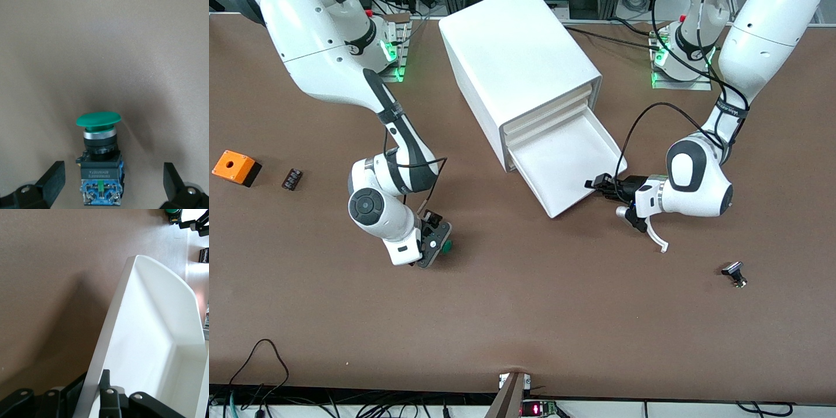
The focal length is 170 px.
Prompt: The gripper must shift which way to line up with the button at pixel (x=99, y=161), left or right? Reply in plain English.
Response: To bring the tool in line with the button at pixel (x=99, y=161), nudge it left.

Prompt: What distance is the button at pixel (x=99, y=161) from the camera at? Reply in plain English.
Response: The distance between the lens and the button at pixel (x=99, y=161) is 138 mm.

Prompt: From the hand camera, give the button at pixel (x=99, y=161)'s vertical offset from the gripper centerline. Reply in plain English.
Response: Looking through the wrist camera, the vertical separation between the gripper's forward line and the button at pixel (x=99, y=161) is 16 mm up.

